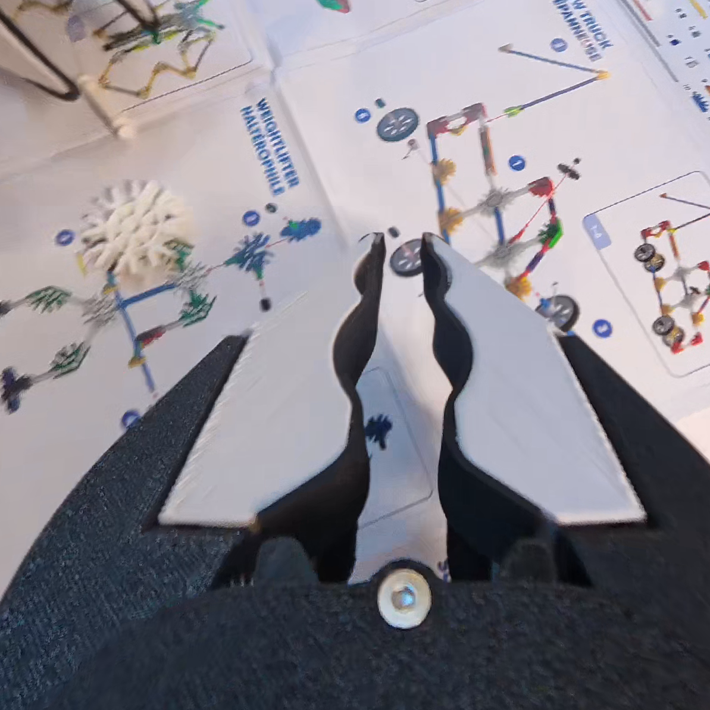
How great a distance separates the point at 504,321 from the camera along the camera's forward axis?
0.315 feet

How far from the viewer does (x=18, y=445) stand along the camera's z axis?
0.184 metres

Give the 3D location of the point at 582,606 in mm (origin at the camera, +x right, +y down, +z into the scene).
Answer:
(25, 26, 53)

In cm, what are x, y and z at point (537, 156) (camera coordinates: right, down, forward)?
(7.2, -7.9, 17.1)

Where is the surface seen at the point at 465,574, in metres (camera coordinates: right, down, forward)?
(0.036, 0.065, 0.156)

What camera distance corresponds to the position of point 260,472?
74 millimetres

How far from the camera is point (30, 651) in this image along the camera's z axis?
0.197ft

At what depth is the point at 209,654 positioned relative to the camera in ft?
0.177

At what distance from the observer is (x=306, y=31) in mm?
194

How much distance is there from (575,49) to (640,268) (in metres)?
0.098

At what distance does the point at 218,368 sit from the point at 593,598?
6.8 centimetres

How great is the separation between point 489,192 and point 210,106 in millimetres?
121

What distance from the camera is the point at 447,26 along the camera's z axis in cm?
18.4

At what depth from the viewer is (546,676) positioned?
49mm

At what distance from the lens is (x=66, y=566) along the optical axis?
6.7 centimetres
